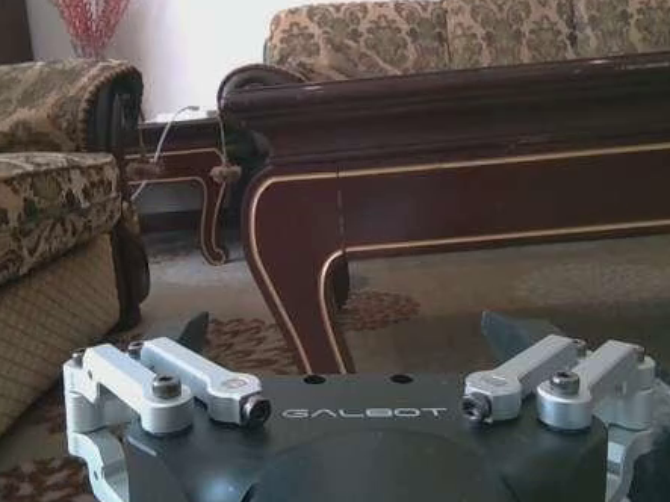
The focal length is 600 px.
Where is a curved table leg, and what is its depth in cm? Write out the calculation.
Pixel: (289, 223)
Edge pixels: (256, 278), (345, 268)
Span in pixels = √((345 - 256)² + (278 - 268)²) = 90 px
True span ≈ 10.8 cm
Distance = focal length × true span / span in pixels = 600 × 10.8 / 90 = 72.0 cm
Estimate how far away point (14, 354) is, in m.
0.93
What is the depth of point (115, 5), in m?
2.69
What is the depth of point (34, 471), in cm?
86.2
